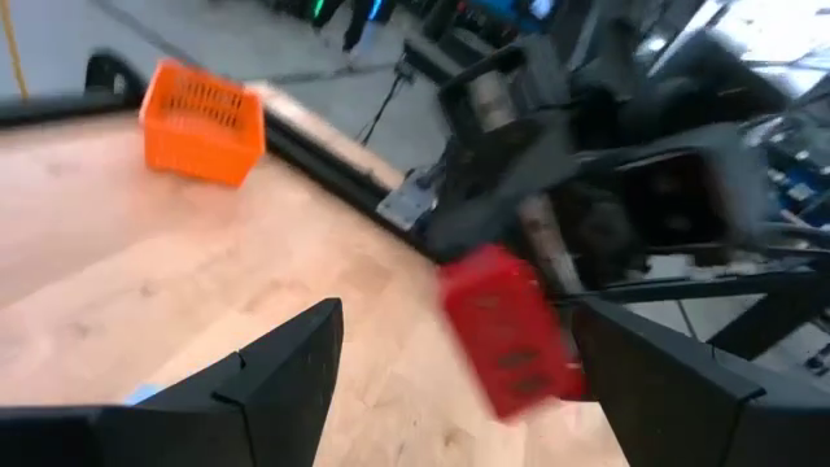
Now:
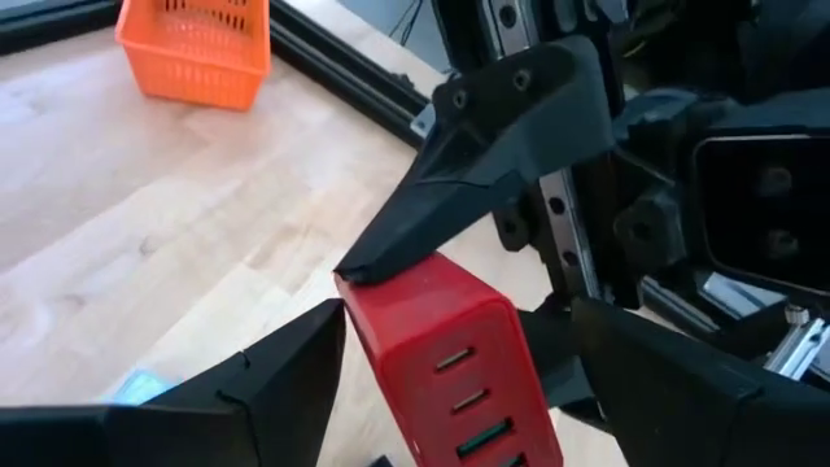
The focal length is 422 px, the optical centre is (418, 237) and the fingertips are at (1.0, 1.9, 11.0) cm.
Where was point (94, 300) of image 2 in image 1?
[96, 332]
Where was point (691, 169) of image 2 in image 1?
[617, 185]
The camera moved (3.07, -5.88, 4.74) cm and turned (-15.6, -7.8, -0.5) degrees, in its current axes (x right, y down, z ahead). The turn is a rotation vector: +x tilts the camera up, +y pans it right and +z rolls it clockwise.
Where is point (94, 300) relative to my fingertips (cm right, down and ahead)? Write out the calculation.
Match in image 1: (96, 332)
Lens distortion: small
With the camera's turn undone = (96, 332) rotated by (15.6, 7.8, 0.5) degrees = (184, 210)
Parallax in x = 184 - 94 = 90 px
Pixels from centre = 184 - 418 = -234 px
Depth = (focal length * move right - pixels from centre * move ahead) / parallax = (422 * 3.07 - (-234) * 4.74) / 90 = (1295.54 - (-1109.16)) / 90 = 2404.7 / 90 = 26.7 cm
Right of the camera: about -20.8 cm
Down from the camera: about 4.0 cm
Offset = (right, down, depth) - fingertips = (-20.8, 4.0, 26.7) - (1.0, 1.9, 11.0) = (-21.8, 2.1, 15.7) cm
Between the fingers? no
